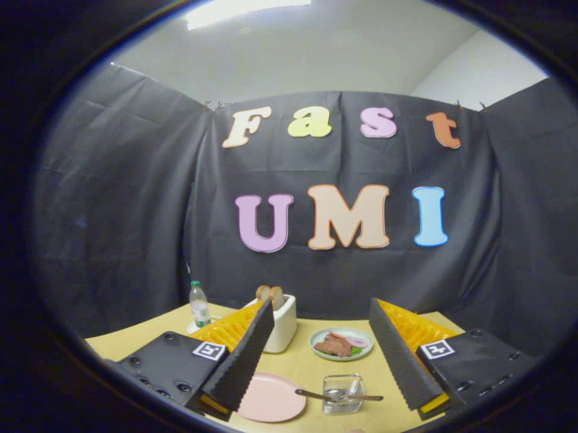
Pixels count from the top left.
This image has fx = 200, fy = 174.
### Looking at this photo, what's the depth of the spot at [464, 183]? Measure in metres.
0.625

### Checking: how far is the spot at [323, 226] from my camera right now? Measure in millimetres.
833

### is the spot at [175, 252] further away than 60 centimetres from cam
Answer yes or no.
yes

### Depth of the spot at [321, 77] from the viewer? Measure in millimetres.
1389

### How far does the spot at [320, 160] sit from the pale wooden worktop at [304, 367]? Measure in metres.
0.931

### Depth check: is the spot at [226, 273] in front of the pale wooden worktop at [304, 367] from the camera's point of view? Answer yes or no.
no

